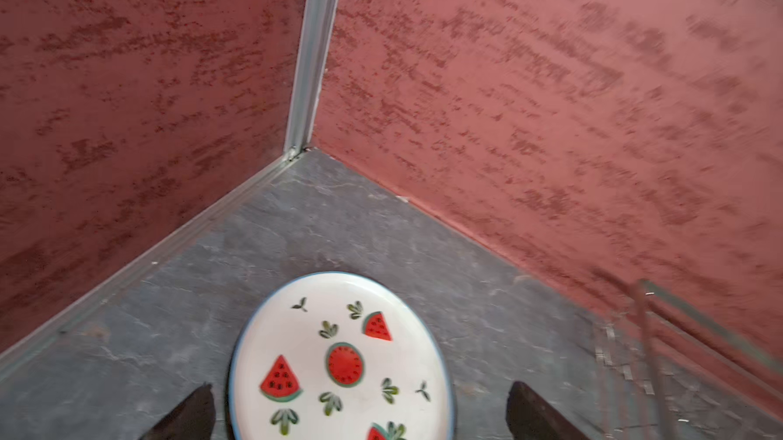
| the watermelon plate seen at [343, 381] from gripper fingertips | 0.20 metres |
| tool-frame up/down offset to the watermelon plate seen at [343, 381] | down by 0.15 metres |
